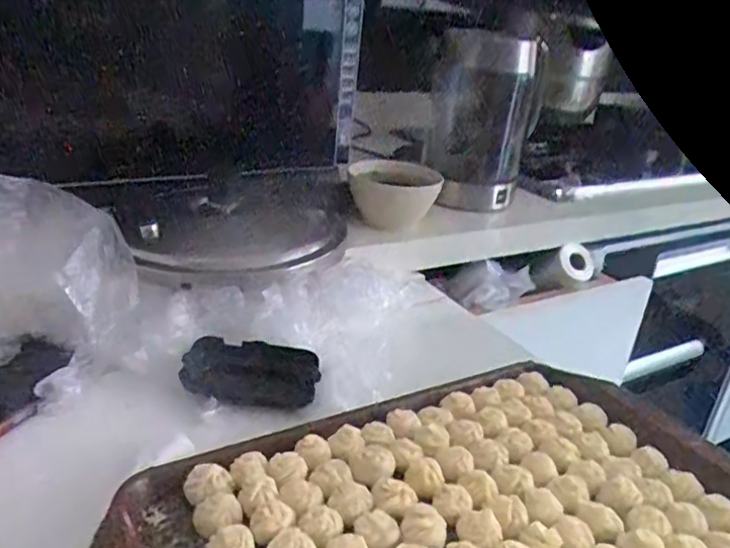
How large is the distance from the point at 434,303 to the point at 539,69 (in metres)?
0.358

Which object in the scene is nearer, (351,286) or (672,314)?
(351,286)

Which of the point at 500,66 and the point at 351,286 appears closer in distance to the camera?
the point at 351,286

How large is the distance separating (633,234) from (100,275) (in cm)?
75.8

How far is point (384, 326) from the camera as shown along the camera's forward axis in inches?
25.10

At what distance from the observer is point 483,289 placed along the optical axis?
2.552 ft

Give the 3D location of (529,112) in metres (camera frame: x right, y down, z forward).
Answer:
(0.223, -0.219, 0.824)

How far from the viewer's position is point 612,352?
34.59 inches

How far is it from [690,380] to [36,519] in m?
1.370

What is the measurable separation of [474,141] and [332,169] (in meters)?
0.207

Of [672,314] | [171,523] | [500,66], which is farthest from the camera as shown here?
[672,314]

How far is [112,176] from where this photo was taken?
2.206 ft

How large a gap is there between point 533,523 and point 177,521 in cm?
22.2

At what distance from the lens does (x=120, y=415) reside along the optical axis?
49.6 centimetres

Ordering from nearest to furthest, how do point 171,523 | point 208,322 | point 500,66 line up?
point 171,523 < point 208,322 < point 500,66

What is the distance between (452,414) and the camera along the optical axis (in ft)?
1.571

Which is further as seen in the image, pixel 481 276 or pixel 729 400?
pixel 729 400

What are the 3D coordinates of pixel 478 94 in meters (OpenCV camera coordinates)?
(0.154, -0.244, 0.825)

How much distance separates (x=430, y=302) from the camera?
66.3 cm

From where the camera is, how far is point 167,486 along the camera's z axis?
39.5cm

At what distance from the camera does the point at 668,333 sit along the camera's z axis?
1.178 m

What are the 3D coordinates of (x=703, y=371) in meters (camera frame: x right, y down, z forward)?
(0.777, 0.224, 1.397)

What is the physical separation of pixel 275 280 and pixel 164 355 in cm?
11.5
